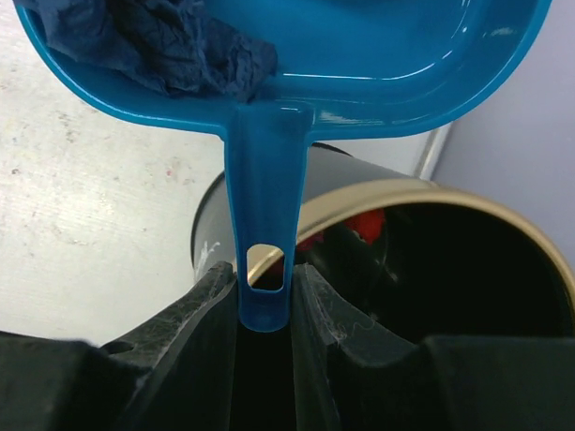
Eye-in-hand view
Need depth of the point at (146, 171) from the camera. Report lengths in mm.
418
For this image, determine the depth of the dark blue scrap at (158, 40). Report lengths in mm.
103
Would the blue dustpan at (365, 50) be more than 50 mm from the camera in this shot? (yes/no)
Yes
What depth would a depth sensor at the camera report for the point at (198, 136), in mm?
420
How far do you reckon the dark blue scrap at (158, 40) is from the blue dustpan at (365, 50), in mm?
54
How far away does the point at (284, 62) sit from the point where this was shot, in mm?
112
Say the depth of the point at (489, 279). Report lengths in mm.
296
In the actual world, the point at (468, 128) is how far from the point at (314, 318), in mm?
461
